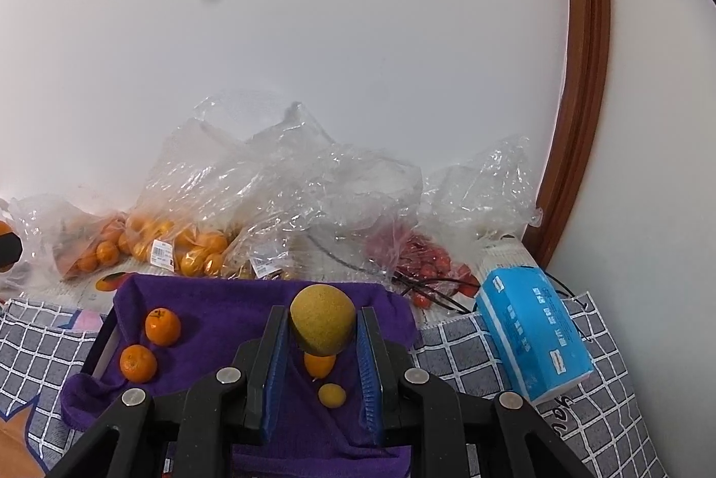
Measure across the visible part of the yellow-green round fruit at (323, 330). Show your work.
Real size ≈ 2.8 cm
Opposite edges: (323, 284), (323, 356)
Size in pixels = 356 − 284 = 72 px
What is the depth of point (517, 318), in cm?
26.6
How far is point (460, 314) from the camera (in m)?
0.350
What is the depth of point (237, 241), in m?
0.382
